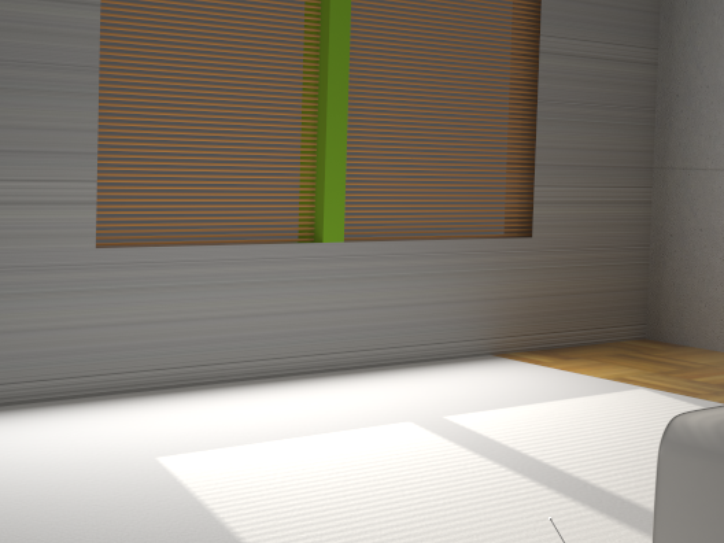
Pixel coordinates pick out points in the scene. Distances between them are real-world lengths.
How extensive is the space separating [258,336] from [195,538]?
8.14 ft

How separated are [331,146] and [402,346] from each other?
3.87 ft

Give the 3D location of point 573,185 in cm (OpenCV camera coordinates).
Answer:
(126, -51, 728)

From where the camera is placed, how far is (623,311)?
767 cm

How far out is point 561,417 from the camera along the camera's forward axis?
5339 mm

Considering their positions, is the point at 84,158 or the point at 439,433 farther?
the point at 84,158

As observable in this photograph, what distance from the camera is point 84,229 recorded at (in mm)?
5279

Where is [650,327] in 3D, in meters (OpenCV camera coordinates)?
(1.82, 0.35, 7.81)

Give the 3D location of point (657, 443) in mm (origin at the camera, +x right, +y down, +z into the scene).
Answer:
(1171, 681, 4915)

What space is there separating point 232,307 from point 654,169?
127 inches

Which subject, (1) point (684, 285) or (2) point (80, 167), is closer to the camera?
(2) point (80, 167)

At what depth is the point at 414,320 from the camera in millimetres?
6571

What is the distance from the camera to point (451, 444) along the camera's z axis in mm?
4750

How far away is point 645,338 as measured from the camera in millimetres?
7833

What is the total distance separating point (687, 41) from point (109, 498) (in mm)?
5076

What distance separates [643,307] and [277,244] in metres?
2.89

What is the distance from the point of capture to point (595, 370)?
21.6 feet

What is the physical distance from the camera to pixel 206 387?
570 centimetres

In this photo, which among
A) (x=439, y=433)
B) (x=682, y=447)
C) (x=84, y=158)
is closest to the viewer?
(x=682, y=447)

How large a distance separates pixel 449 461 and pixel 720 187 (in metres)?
3.61

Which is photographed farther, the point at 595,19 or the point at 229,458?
the point at 595,19

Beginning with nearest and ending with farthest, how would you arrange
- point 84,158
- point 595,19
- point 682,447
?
point 682,447 < point 84,158 < point 595,19

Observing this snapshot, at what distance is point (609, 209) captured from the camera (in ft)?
24.6
